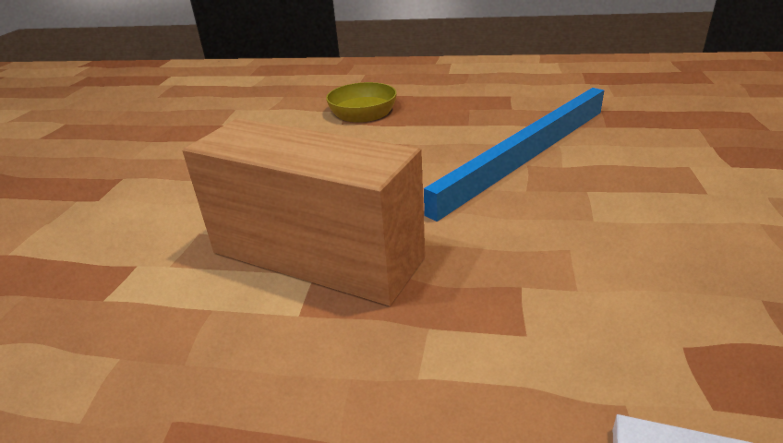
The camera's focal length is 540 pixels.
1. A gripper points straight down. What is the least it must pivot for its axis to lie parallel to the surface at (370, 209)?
0°
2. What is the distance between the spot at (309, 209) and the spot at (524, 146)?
19.2 centimeters
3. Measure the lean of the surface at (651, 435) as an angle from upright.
90°
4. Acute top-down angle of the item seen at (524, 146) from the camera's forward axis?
47°
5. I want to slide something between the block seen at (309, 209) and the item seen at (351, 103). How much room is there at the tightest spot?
15.3 centimeters
